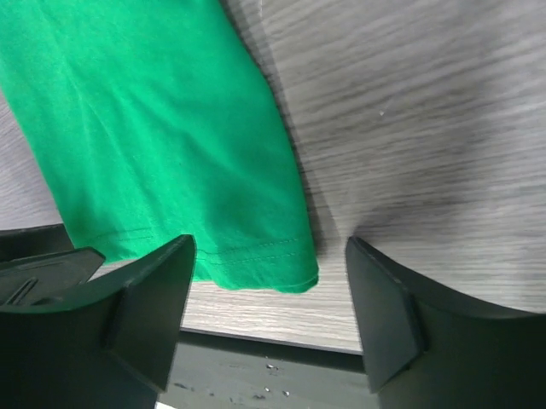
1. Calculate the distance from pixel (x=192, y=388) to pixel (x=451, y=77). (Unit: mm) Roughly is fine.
That's roughly 327 mm.
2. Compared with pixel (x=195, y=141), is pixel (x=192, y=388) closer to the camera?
nope
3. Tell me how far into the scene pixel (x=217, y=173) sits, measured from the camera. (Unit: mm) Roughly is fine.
Around 148 mm.
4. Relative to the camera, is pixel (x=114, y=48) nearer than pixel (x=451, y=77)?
nope
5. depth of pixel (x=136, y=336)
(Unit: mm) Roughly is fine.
89 mm from the camera.
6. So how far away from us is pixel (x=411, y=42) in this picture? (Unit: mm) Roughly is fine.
103 mm, roughly.
